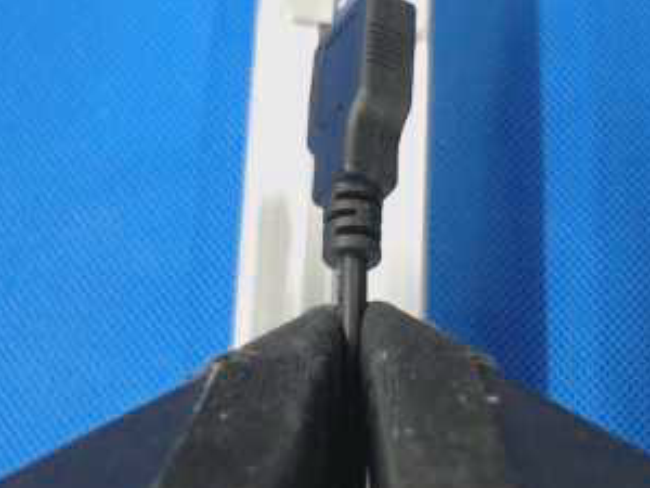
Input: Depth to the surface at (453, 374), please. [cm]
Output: The camera is 11.9cm from the surface at (453, 374).
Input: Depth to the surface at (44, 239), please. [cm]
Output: The camera is 24.7cm from the surface at (44, 239).
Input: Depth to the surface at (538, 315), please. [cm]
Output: The camera is 24.3cm from the surface at (538, 315).
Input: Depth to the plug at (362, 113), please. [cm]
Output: The camera is 16.2cm from the plug at (362, 113).
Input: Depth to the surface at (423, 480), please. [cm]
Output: The camera is 9.0cm from the surface at (423, 480).
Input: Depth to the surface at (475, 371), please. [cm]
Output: The camera is 12.1cm from the surface at (475, 371).
